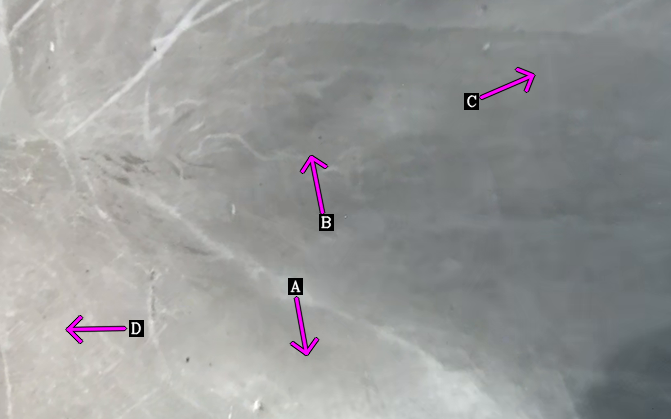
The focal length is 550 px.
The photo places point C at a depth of 11 cm.
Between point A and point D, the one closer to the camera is point A.
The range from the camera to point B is 13 cm.
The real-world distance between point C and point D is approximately 15 cm.
